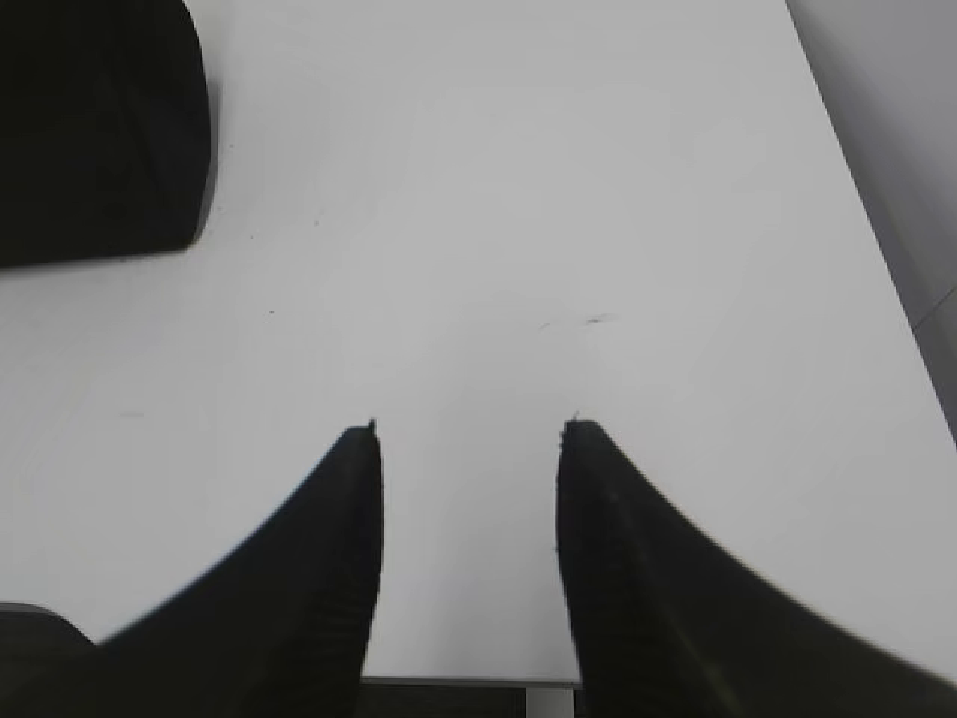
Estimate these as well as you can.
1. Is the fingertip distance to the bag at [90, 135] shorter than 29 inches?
Yes.
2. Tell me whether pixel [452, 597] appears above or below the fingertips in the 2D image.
Below.
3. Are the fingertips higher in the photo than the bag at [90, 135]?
No.
